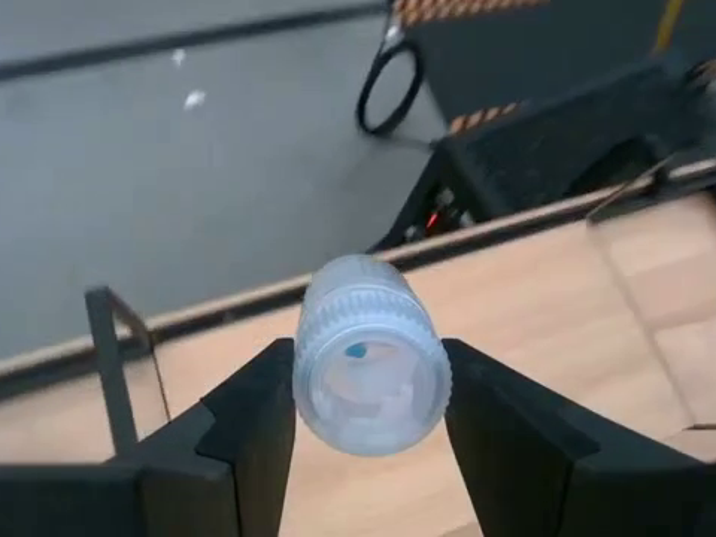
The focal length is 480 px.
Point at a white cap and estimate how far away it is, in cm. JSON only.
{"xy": [372, 364], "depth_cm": 9.0}
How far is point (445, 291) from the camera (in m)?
0.41
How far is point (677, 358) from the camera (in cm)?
46.7
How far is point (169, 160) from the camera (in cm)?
137.8
